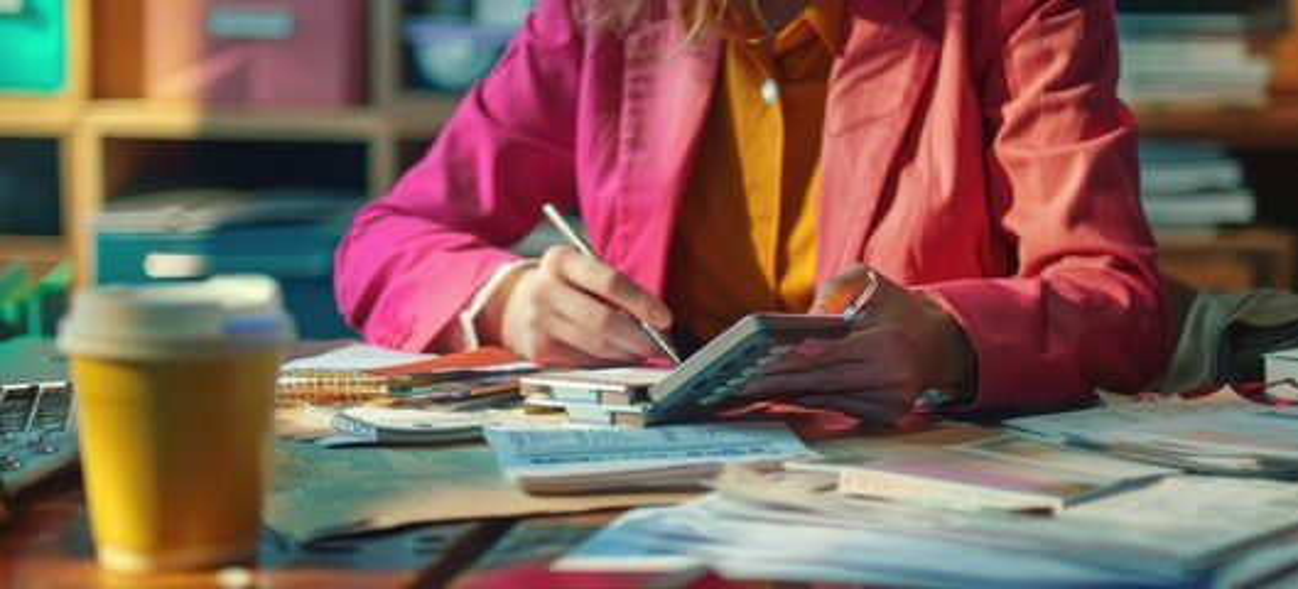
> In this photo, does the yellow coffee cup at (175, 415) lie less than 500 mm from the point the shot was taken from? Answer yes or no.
no
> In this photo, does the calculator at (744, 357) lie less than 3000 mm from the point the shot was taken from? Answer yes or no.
yes
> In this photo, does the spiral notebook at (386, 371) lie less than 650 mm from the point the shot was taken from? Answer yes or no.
no
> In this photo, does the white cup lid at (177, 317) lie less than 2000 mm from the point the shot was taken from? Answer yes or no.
yes
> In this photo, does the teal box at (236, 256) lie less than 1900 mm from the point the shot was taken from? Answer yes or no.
no
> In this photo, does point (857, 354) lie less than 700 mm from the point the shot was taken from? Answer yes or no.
no
